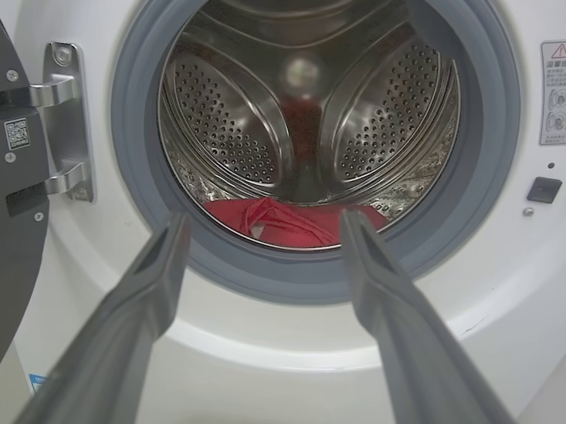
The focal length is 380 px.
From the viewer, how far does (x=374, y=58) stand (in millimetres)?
643

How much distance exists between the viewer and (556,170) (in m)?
0.32

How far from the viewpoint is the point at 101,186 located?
353 mm

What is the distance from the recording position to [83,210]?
1.195ft

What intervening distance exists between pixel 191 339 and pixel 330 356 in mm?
158

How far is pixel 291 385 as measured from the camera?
1.469 feet

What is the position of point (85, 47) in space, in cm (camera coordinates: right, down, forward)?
(-15.8, -13.2, 29.1)

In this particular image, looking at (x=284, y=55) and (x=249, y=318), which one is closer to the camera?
(x=249, y=318)

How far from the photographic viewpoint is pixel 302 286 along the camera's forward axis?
40.1cm

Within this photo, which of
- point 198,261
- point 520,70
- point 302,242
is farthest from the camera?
point 302,242

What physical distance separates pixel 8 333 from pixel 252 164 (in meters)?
0.52

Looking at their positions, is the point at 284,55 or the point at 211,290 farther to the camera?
the point at 284,55

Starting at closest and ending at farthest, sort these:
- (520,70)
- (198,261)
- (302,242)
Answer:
1. (520,70)
2. (198,261)
3. (302,242)

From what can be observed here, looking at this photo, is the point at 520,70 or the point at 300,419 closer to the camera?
the point at 520,70

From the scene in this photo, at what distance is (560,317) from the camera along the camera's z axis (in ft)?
1.24

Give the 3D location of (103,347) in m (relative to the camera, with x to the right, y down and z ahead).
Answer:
(-0.033, 0.025, 0.070)

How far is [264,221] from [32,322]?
1.043ft

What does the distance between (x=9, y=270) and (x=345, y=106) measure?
0.57 metres

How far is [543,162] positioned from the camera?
0.32 meters

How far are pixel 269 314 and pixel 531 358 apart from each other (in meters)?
0.28

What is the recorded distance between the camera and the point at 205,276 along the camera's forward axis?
39.5 centimetres

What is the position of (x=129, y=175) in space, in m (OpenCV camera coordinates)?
(-0.141, -0.034, 0.343)

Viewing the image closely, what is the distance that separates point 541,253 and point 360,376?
8.85 inches
